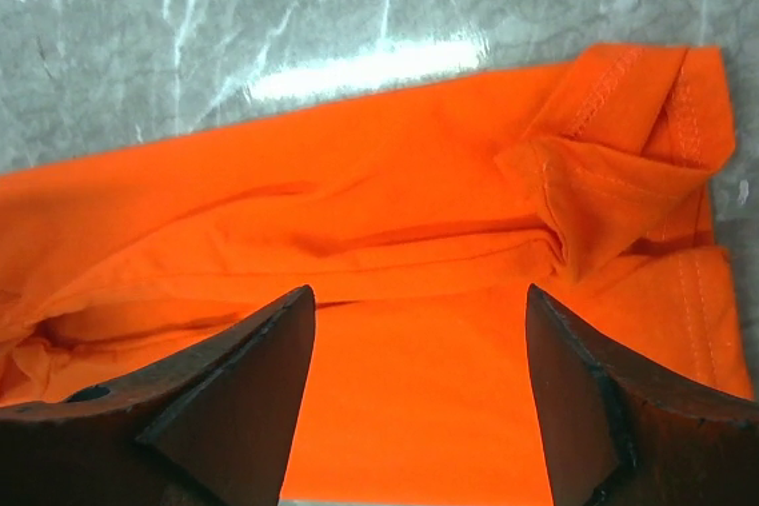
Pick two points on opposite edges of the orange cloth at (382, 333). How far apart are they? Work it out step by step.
Actual span ≈ 21.3 cm
Endpoints: (333, 104), (420, 504)
Span in pixels = √((420 − 333)² + (504 − 104)²) = 409 px
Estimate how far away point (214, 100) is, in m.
0.257
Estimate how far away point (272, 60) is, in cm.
24.2
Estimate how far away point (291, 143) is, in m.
0.244
